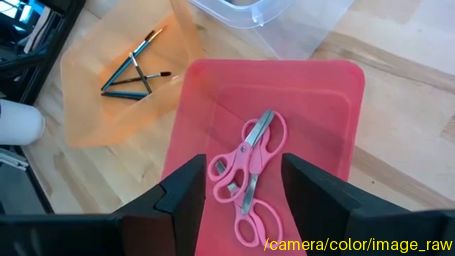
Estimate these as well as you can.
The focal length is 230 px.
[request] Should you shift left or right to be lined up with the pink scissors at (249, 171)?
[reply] right
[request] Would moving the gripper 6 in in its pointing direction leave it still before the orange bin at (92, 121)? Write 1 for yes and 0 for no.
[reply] 1
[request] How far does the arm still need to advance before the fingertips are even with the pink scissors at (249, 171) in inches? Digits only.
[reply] 5.8
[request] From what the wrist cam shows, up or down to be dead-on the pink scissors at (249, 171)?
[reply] down
